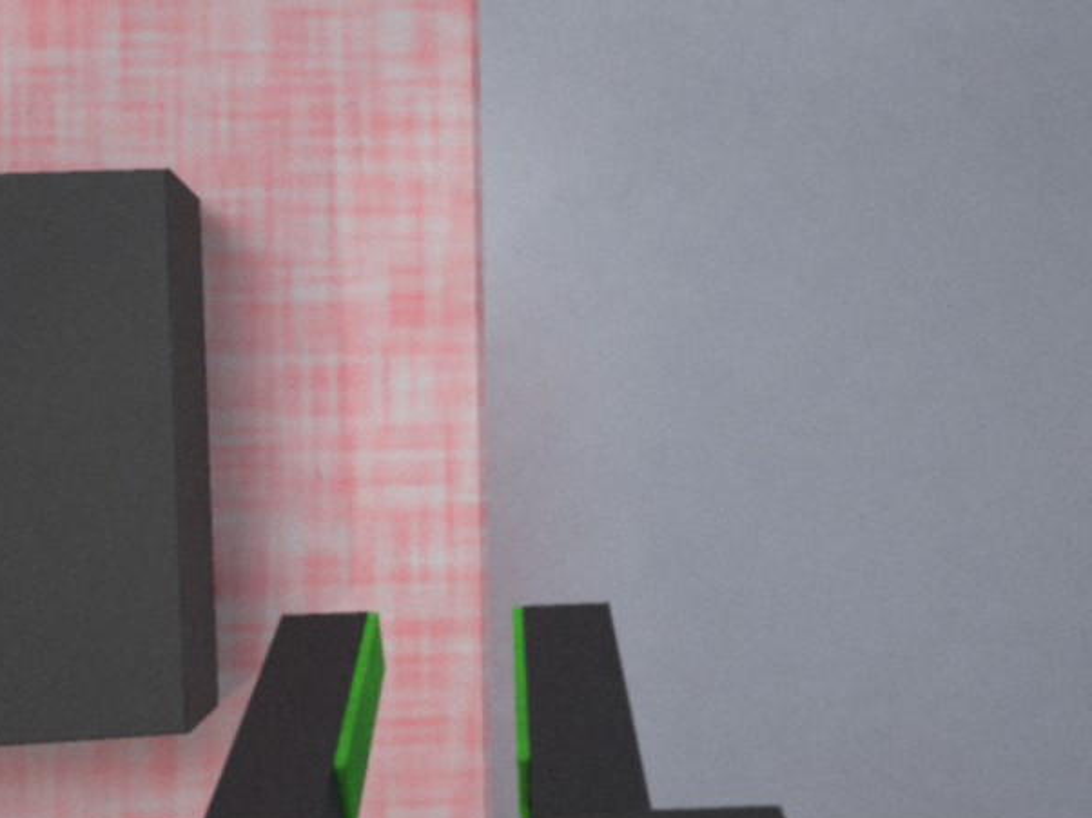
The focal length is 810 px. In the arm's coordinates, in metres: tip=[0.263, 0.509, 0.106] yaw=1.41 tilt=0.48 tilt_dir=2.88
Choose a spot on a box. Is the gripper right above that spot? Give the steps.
Box: pixel (69, 459)
Where the gripper would land: (454, 577)
Gap right in the picture ~ -0.073 m
Gap up in the picture ~ 0.028 m
Picture right, in the arm's axes = (cos(yaw), sin(yaw)) = (cos(1.41), sin(1.41)) = (0.160, 0.987)
Picture up, in the arm's axes = (-sin(yaw), cos(yaw)) = (-0.987, 0.160)
Move = gap right * picture right + gap up * picture up = -0.073 * (0.160, 0.987) + 0.028 * (-0.987, 0.160) = (-0.039, -0.068) m
Goal = tip + move = (0.263, 0.509) + (-0.039, -0.068) = (0.224, 0.441) m
Distance to move = sqrt((-0.039)**2 + (-0.068)**2) = 0.078 m
Lined up (within 0.02 m)? 0.078 >= 0.02, so no
